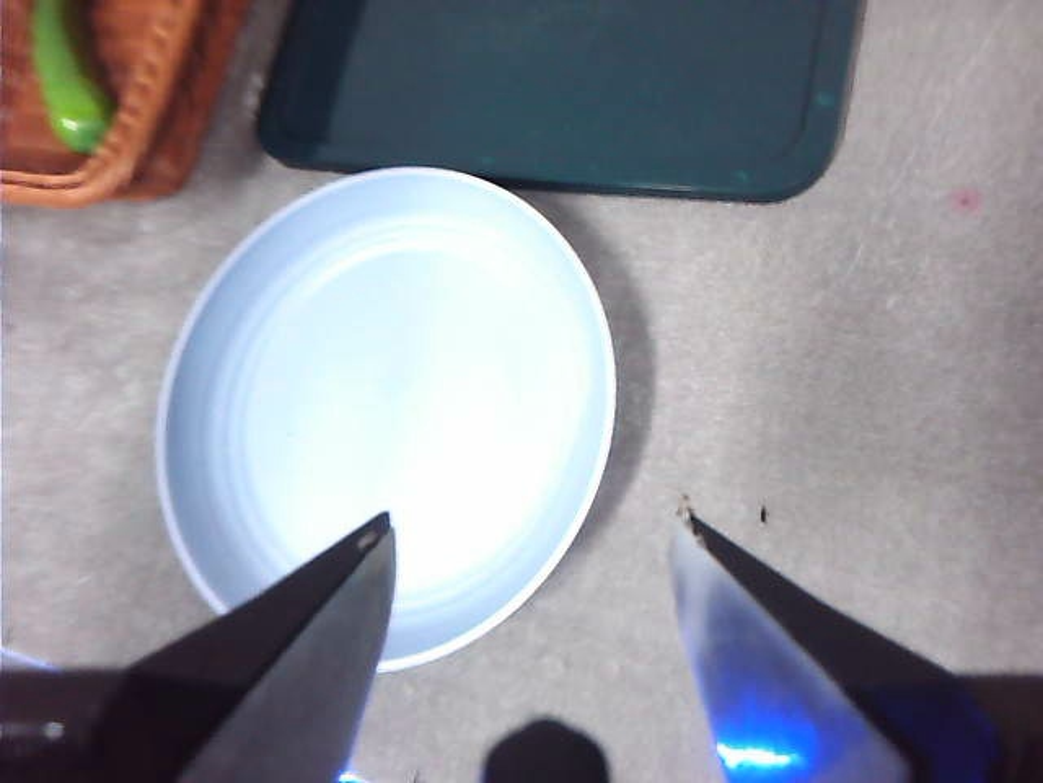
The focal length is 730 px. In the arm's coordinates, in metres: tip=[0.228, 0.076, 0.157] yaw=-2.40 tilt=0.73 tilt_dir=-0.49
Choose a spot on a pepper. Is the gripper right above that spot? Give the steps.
Pepper: pixel (66, 84)
Spot straight below the gripper: (644, 577)
Gap right in the picture ≈ -0.268 m
Gap up in the picture ≈ 0.233 m
Picture right, in the arm's axes = (cos(yaw), sin(yaw)) = (cos(-2.40), sin(-2.40)) = (-0.737, -0.675)
Picture up, in the arm's axes = (-sin(yaw), cos(yaw)) = (0.675, -0.737)
Move = gap right * picture right + gap up * picture up = -0.268 * (-0.737, -0.675) + 0.233 * (0.675, -0.737) = (0.355, 0.009) m
Goal = tip + move = (0.228, 0.076) + (0.355, 0.009) = (0.583, 0.085) m
Distance to move = sqrt(0.355^2 + 0.009^2) = 0.355 m
Lined up (within 0.02 m)? 0.355 >= 0.02, so no
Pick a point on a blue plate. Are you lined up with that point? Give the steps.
Blue plate: pixel (393, 410)
Spot straight below the gripper: (644, 577)
Gap right in the picture ≈ -0.104 m
Gap up in the picture ≈ 0.069 m
Picture right, in the arm's axes = (cos(yaw), sin(yaw)) = (cos(-2.40), sin(-2.40)) = (-0.737, -0.675)
Picture up, in the arm's axes = (-sin(yaw), cos(yaw)) = (0.675, -0.737)
Move = gap right * picture right + gap up * picture up = -0.104 * (-0.737, -0.675) + 0.069 * (0.675, -0.737) = (0.123, 0.019) m
Goal = tip + move = (0.228, 0.076) + (0.123, 0.019) = (0.351, 0.095) m
Distance to move = sqrt(0.123^2 + 0.019^2) = 0.124 m
Lined up (within 0.02 m)? 0.124 >= 0.02, so no
